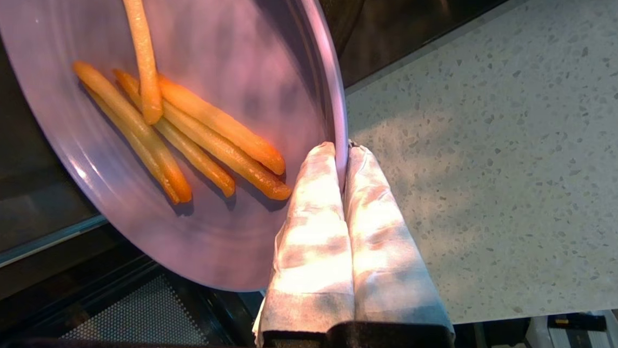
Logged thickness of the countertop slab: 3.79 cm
From where this photo was taken, how far away is the pale lilac plate @ (200,220), in m?
Answer:
0.217
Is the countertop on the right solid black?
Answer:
No, the countertop is light grey with speckles.
From this vantage point, how far off is pixel (586,257), in m?
Answer:
0.199
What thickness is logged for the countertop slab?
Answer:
3.79 cm
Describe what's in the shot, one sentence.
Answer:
A gripper with pale wrapped fingers is at the rim of a light purple plate holding several fries, next to a speckled light countertop.
Compare pixel (118,89) with pixel (163,281): which one is closer to the camera?
Answer:
pixel (118,89)
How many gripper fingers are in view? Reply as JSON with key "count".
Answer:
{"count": 2}
